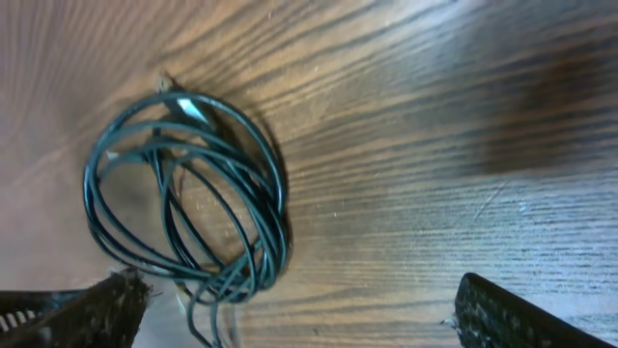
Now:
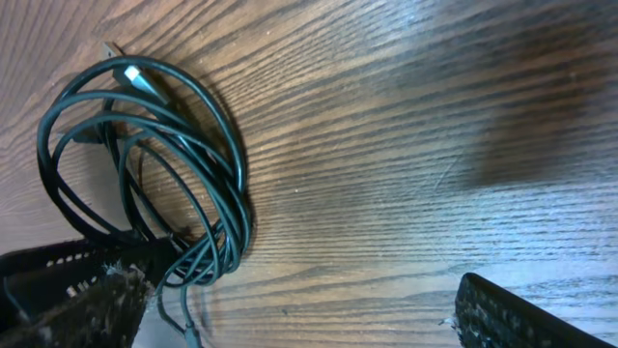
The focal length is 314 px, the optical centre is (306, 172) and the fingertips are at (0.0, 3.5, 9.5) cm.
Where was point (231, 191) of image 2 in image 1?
[271, 212]
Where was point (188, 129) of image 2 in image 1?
[232, 152]
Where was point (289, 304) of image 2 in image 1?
[320, 324]
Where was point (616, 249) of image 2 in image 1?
out of view
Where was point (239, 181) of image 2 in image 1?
[279, 203]
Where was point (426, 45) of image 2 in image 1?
[470, 86]
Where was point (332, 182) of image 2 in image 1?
[372, 208]
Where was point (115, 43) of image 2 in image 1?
[168, 73]
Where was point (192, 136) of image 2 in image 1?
[236, 159]
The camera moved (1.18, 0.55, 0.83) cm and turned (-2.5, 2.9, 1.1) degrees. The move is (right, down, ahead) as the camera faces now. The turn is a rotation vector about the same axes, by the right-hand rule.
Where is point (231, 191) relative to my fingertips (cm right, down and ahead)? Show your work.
Same point in image 1: (271, 212)
Lens distortion: small
Without the rotation = (271, 212) rotated by (2.5, -2.9, -1.1) degrees = (256, 199)
Disparity in x = 256 - 231 = 25 px
Pixels from centre = 256 - 306 = -50 px
Depth = (focal length × move right - pixels from centre × move ahead) / disparity = (314 × 1.18 - (-50) × 0.83) / 25 = (370.52 - (-41.5)) / 25 = 412.02 / 25 = 16.5 cm
Right of the camera = (x - centre x) × depth / focal length = (231 - 306) × 16.5 / 314 = -3.9 cm
Down from the camera = (y - centre y) × depth / focal length = (191 - 172) × 16.5 / 314 = 1.0 cm
From the fingertips = (right, down, depth) - fingertips = (-3.9, 1.0, 16.5) - (0.0, 3.5, 9.5) = (-3.9, -2.5, 7.0) cm
Is that point where the fingertips would close? no
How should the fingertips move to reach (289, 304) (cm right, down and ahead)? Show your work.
Same point in image 1: (320, 324)
Lens distortion: small
Without the rotation = (320, 324) rotated by (2.5, -2.9, -1.1) degrees = (307, 307)
Disparity in x = 307 - 289 = 18 px
Pixels from centre = 307 - 306 = 1 px
Depth = (focal length × move right - pixels from centre × move ahead) / disparity = (314 × 1.18 - 1 × 0.83) / 18 = (370.52 - 0.83) / 18 = 369.69 / 18 = 20.5 cm
Right of the camera = (x - centre x) × depth / focal length = (289 - 306) × 20.5 / 314 = -1.1 cm
Down from the camera = (y - centre y) × depth / focal length = (304 - 172) × 20.5 / 314 = 8.6 cm
From the fingertips = (right, down, depth) - fingertips = (-1.1, 8.6, 20.5) - (0.0, 3.5, 9.5) = (-1.1, 5.1, 11.0) cm
Is that point where the fingertips would close? no
